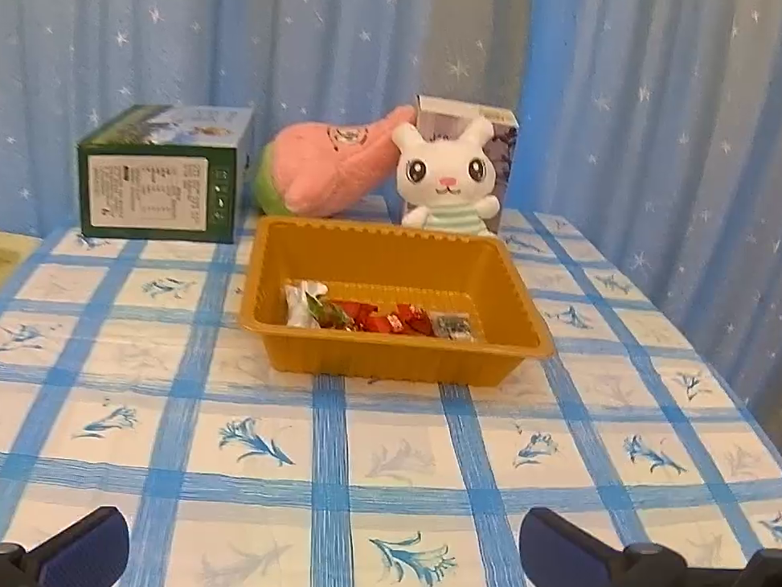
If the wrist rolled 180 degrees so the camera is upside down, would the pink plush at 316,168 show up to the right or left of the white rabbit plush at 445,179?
Right
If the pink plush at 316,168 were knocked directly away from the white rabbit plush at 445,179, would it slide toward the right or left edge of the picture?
Left
